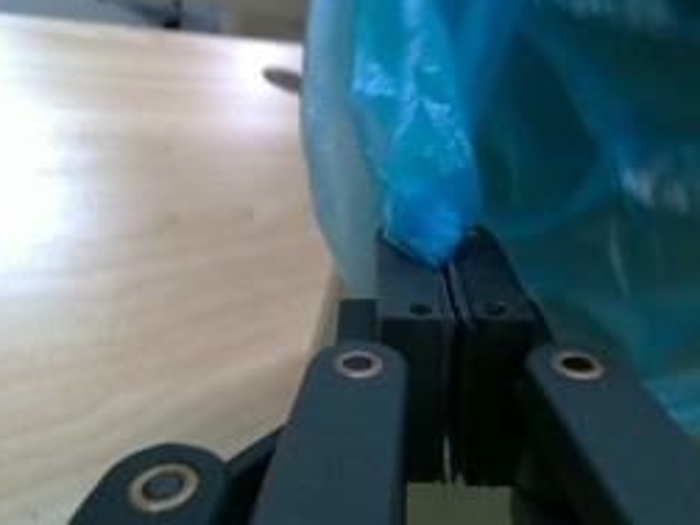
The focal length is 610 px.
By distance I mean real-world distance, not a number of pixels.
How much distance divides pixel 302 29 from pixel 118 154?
185.2 centimetres

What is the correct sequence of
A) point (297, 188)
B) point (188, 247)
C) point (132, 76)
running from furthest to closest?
point (132, 76)
point (297, 188)
point (188, 247)

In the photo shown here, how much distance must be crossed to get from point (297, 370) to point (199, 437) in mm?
50

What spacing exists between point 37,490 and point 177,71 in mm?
333

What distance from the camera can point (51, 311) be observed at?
0.227m

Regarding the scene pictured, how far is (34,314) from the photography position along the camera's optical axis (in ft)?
0.735

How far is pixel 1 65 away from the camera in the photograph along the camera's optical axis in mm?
361

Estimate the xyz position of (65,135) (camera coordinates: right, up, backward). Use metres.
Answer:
(-0.150, 0.067, -0.322)

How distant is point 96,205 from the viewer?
0.284 metres

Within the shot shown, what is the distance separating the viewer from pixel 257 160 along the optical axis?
0.367 meters

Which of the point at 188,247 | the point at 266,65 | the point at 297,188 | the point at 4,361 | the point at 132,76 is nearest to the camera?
the point at 4,361

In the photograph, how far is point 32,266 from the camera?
0.793ft

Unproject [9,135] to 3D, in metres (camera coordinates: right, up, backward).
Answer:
(-0.171, 0.064, -0.308)

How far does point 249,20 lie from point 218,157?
2.075 m

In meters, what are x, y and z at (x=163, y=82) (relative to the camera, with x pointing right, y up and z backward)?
(-0.127, 0.123, -0.412)

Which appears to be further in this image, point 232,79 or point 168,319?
point 232,79

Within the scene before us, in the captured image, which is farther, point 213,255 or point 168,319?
point 213,255

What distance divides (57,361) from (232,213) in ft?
0.410

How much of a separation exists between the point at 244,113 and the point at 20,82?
0.439ft

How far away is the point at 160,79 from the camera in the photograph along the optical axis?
0.417 metres

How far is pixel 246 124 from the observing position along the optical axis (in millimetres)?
402

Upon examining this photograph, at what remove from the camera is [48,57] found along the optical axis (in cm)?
38.9
